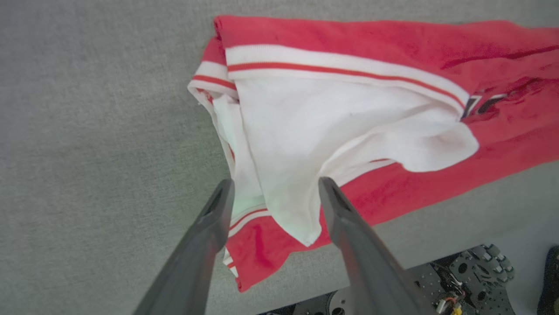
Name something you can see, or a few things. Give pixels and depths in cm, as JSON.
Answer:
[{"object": "white sleeve", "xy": [327, 122], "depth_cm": 14.9}]

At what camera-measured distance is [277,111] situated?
14.1 centimetres

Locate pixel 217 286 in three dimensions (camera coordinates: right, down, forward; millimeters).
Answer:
(-50, 118, 180)

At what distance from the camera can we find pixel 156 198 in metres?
0.158

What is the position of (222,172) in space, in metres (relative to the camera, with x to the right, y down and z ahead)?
(-0.040, 0.017, 0.161)

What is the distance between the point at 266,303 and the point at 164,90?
0.658ft

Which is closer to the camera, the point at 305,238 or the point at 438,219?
the point at 305,238

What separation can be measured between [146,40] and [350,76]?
0.473 feet

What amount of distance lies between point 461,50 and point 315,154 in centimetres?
14.4

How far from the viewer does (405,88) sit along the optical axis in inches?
6.19

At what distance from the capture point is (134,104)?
0.486ft

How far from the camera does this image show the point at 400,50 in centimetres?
15.3

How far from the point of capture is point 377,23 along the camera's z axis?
15.2cm

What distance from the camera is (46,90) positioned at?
142 mm

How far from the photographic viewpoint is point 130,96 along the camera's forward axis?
0.147 m

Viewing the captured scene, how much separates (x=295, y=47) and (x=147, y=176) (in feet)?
0.452
